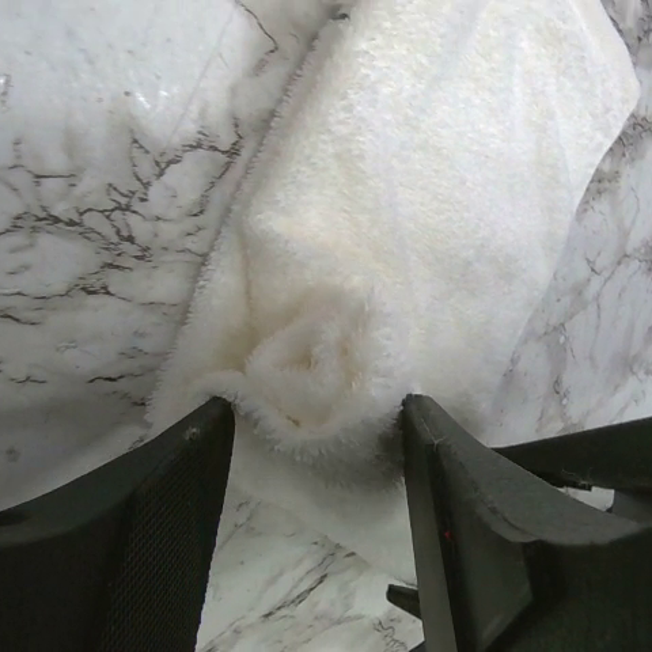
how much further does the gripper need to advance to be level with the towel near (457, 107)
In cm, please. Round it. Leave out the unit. 9
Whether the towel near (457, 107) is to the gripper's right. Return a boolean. true
